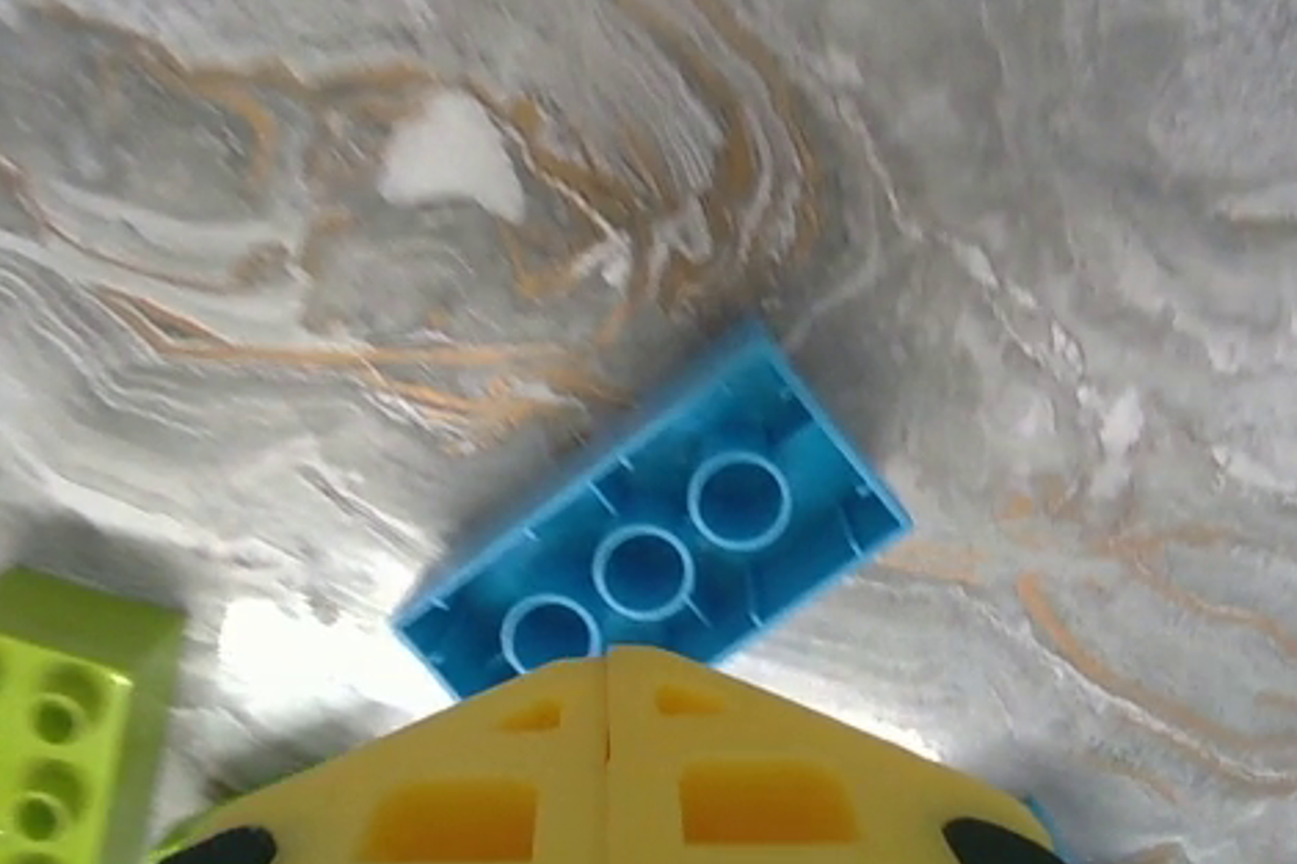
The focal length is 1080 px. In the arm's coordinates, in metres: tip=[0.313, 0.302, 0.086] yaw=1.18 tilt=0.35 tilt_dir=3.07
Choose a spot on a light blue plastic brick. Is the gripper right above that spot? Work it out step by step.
Light blue plastic brick: at (716, 512)
Spot straight below the gripper: (646, 531)
Offset right in the image ~ 0.009 m
Offset up in the image ~ 0.002 m
Image right, in the arm's axes = (cos(yaw), sin(yaw)) = (cos(1.18), sin(1.18)) = (0.381, 0.925)
Image up, in the arm's axes = (-sin(yaw), cos(yaw)) = (-0.925, 0.381)
Move = offset right * image right + offset up * image up = 0.009 * (0.381, 0.925) + 0.002 * (-0.925, 0.381) = (0.002, 0.009) m
New position = tip + move = (0.313, 0.302) + (0.002, 0.009) = (0.315, 0.311) m
Distance to move = sqrt(0.002**2 + 0.009**2) = 0.009 m
Lined up (within 0.02 m)? 0.009 < 0.02, so yes
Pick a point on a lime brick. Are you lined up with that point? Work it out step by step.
Lime brick: at (48, 672)
Spot straight below the gripper: (646, 531)
Offset right in the image ~ -0.087 m
Offset up in the image ~ -0.024 m
Image right, in the arm's axes = (cos(yaw), sin(yaw)) = (cos(1.18), sin(1.18)) = (0.381, 0.925)
Image up, in the arm's axes = (-sin(yaw), cos(yaw)) = (-0.925, 0.381)
Move = offset right * image right + offset up * image up = -0.087 * (0.381, 0.925) + (-0.024) * (-0.925, 0.381) = (-0.011, -0.090) m
New position = tip + move = (0.313, 0.302) + (-0.011, -0.090) = (0.302, 0.212) m
Distance to move = sqrt((-0.011)**2 + (-0.090)**2) = 0.091 m
Lined up (within 0.02 m)? 0.091 >= 0.02, so no
